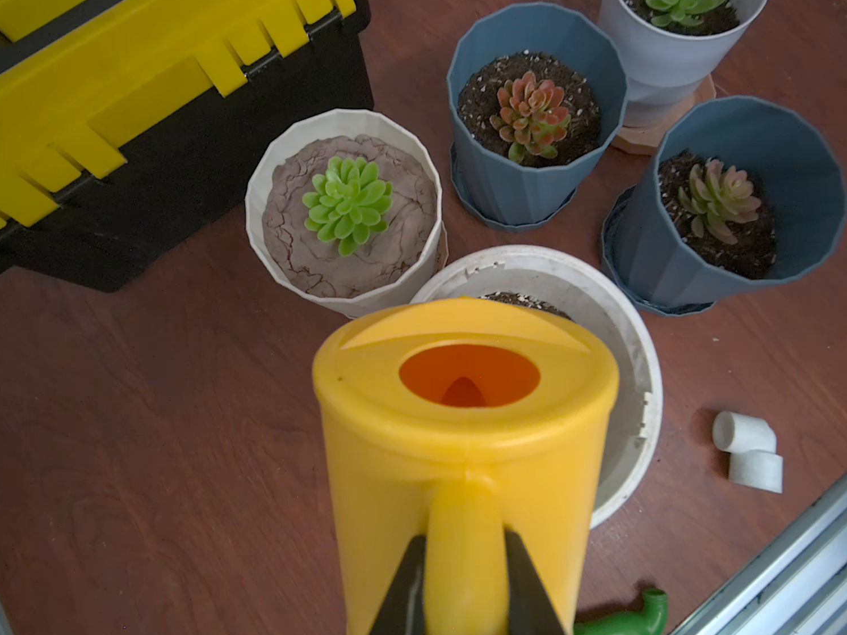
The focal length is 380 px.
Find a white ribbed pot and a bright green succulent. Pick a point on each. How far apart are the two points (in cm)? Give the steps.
White ribbed pot: pixel (670, 62), depth ≈ 32.8 cm
Bright green succulent: pixel (677, 10), depth ≈ 33.2 cm
Gap across the image ≈ 4.6 cm
Depth gap = 33.2 − 32.8 = 0.4 cm
Straight-line distance = √(gap across the image² + depth gap²) = √(4.6² + 0.4²) = 4.6 cm
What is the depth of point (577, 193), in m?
0.41
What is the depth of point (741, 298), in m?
0.39
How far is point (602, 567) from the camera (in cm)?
34.3
